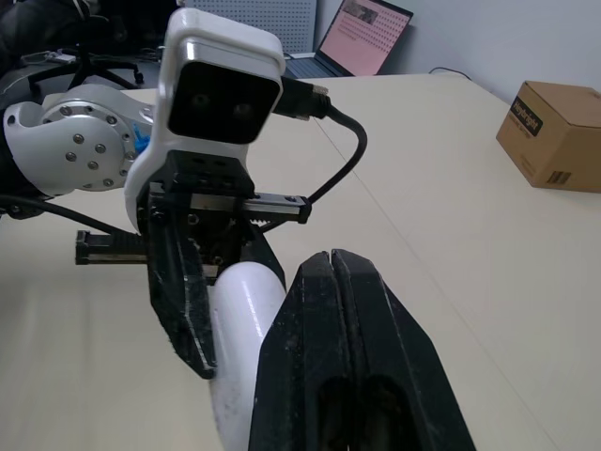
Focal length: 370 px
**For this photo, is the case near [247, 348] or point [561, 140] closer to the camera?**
The case near [247, 348].

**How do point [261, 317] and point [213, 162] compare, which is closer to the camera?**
Point [261, 317].

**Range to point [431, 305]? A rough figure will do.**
0.33 m.

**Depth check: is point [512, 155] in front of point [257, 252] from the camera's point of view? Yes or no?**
No.

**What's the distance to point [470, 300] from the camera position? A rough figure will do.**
0.33 m.

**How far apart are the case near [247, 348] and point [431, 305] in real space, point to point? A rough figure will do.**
0.28 m.

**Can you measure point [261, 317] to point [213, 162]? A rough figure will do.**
0.09 m.

